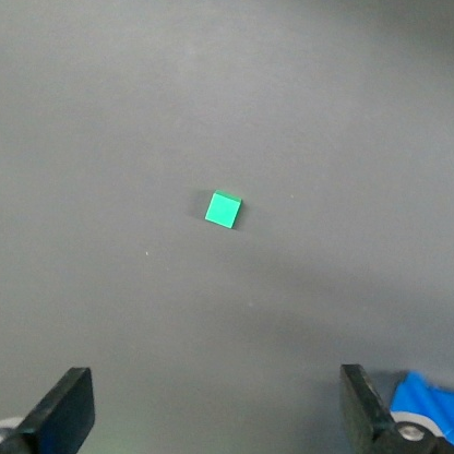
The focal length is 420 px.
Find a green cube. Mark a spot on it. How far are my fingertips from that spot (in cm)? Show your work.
Where the fingertips would meet: at (218, 393), depth ≈ 16.4 cm
Green cube: at (223, 210), depth ≈ 52.8 cm
Forward = object depth − fingertip depth = 52.8 − 16.4 = 36.4 cm
Right of the fingertips ≈ -1.6 cm
Down from the fingertips ≈ -9.2 cm
Straight-line distance = √(forward² + right² + down²) = √(36.4² + (-1.6)² + (-9.2)²) = 37.6 cm
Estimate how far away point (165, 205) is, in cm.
56.4
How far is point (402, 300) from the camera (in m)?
0.58
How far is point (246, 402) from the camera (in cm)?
62.9
